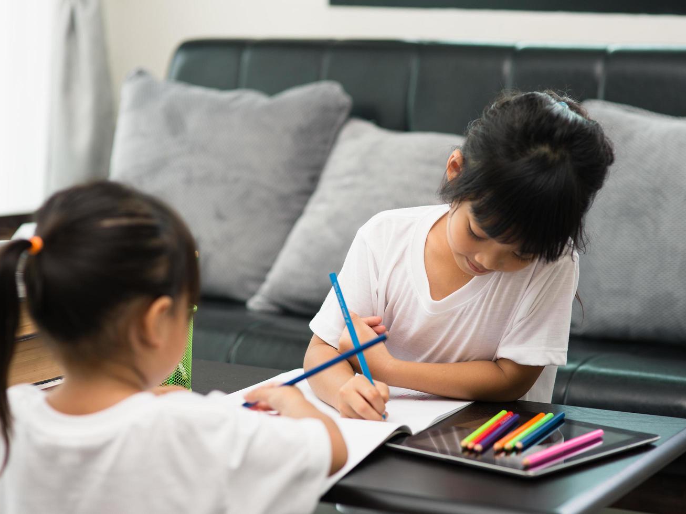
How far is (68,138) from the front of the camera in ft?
9.82

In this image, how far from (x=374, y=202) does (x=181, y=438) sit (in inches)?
57.8

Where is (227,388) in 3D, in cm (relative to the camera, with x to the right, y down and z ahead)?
(-14, 16, 111)

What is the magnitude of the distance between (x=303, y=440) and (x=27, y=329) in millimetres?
458

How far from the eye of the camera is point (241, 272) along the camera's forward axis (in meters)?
2.31

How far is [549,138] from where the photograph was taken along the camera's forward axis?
1036mm

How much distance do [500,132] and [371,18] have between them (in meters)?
1.81

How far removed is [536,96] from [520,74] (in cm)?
125

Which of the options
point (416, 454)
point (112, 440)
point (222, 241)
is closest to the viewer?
point (112, 440)

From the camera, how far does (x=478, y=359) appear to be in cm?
123

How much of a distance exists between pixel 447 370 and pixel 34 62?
234 cm

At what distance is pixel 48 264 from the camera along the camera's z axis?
72 centimetres

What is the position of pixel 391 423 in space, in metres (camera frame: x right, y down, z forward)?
(0.05, 0.17, 0.92)

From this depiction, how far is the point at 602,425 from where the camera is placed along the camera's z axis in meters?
0.97

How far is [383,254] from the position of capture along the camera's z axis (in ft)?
4.20

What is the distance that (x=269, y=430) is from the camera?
74 centimetres

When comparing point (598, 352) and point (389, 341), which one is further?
point (598, 352)

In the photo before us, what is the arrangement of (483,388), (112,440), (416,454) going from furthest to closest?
(483,388) > (416,454) > (112,440)

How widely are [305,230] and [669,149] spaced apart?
34.1 inches

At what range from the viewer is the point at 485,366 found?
1.14m

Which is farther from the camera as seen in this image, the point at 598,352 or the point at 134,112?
the point at 134,112

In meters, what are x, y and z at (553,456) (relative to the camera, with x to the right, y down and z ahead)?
(0.20, 0.19, 0.84)

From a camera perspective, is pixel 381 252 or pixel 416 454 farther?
pixel 381 252
